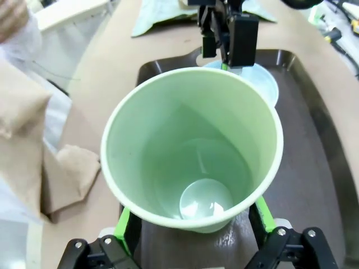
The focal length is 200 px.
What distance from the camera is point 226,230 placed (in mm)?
209

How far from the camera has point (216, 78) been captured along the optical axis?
10.8cm

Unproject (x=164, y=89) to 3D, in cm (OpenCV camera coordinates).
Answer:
(-0.9, -2.8, 11.5)

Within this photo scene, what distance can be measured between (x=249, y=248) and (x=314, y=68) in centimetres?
34.5

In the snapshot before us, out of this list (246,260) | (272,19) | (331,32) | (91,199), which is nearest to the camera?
(246,260)

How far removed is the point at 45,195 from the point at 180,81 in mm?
245

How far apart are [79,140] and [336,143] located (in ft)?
1.28

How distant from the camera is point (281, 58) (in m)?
0.32

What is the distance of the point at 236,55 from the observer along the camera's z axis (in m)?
0.20

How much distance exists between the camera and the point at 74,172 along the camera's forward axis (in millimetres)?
278

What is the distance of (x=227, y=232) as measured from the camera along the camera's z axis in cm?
20.7

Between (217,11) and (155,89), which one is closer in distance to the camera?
(155,89)

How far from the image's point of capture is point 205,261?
0.19 meters

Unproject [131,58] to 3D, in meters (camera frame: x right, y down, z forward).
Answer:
(-0.105, -0.170, 0.409)

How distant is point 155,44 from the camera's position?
1.390 feet

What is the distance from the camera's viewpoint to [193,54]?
13.33 inches

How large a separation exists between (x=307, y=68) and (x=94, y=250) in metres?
0.42

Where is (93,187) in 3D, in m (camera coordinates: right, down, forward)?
(-0.122, 0.070, 0.264)

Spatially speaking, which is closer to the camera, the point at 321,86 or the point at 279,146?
the point at 279,146

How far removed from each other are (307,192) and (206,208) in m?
0.13

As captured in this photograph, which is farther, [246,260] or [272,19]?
[272,19]

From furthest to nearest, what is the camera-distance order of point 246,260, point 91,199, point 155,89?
point 91,199, point 246,260, point 155,89
